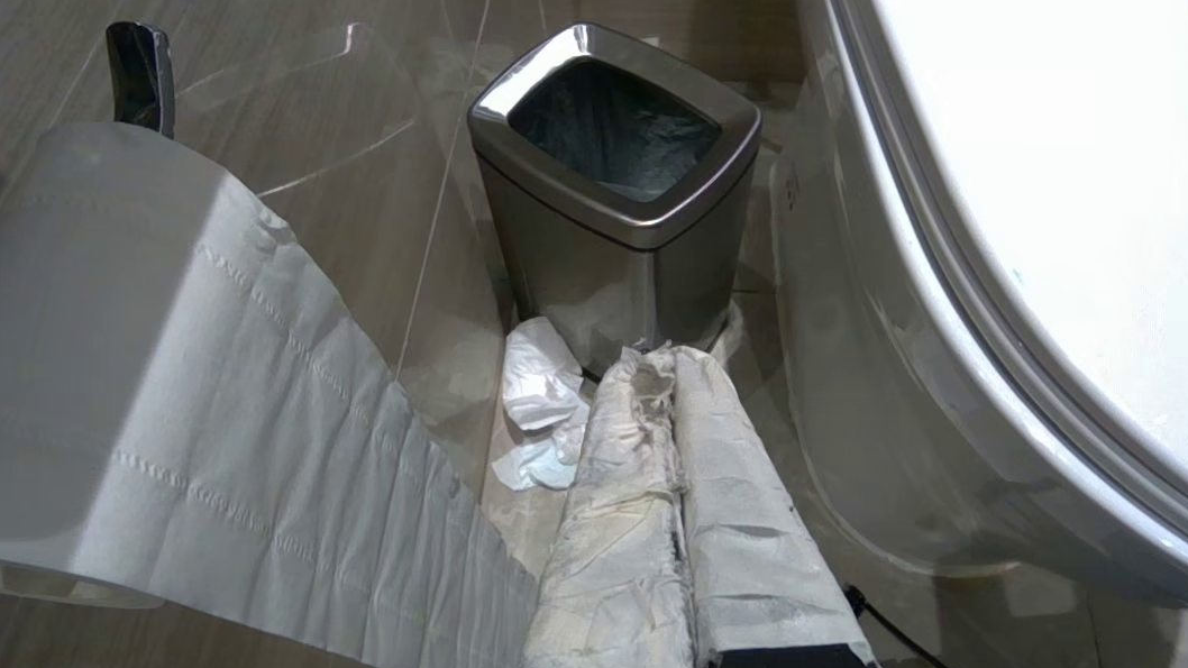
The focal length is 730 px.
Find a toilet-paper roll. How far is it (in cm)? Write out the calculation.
Position in the image: (235, 461)
Edges: (179, 603), (279, 218)
Size in pixels = √((279 - 179)² + (603 - 218)²) = 398 px
Actual size ≈ 10.3 cm
Depth = focal length · actual size / size in pixels = 730 · 10.3 / 398 = 18.9 cm
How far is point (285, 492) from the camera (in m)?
0.209
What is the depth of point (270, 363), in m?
0.199
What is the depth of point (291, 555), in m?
0.213
